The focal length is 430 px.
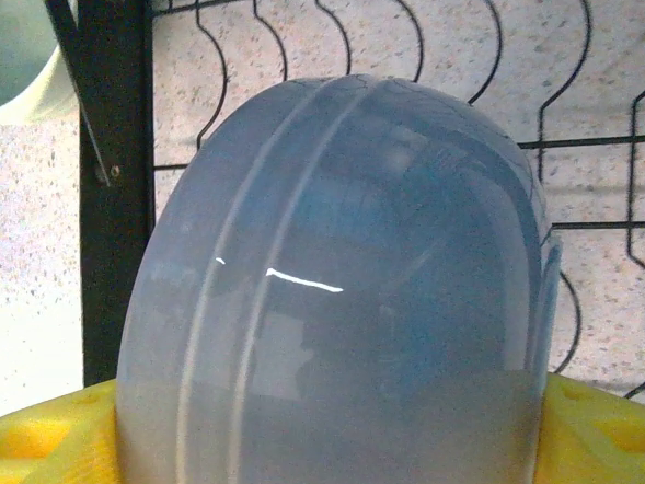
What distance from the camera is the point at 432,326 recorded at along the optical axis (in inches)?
2.60

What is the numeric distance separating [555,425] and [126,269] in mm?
221

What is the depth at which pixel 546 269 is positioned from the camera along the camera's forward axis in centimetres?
8.2

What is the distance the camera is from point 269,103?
8.9 centimetres

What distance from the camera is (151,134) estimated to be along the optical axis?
25.0 cm

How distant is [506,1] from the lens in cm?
21.0

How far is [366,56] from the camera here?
0.235 meters

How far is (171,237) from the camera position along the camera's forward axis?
0.245 ft

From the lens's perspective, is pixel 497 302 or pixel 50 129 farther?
pixel 50 129

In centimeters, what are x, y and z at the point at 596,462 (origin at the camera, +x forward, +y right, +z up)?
(6.1, 4.0, -3.2)

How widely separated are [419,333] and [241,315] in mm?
27

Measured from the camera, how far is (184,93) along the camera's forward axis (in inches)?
10.78

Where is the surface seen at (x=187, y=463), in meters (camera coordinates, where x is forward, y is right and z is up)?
(0.066, -0.021, -0.034)

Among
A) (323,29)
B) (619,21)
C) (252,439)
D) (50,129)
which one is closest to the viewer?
(252,439)

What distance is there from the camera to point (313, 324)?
0.064 meters

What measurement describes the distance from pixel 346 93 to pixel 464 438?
68mm

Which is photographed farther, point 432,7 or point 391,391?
point 432,7

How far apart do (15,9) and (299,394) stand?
359mm

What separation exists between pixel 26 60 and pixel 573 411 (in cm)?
37.1

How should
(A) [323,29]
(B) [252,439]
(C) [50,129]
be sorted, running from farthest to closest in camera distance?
(C) [50,129] > (A) [323,29] > (B) [252,439]

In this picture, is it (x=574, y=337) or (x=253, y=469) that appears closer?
(x=253, y=469)

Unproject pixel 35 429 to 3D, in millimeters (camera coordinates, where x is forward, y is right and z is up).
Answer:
(70, -47, -31)

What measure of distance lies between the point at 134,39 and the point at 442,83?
17.0cm
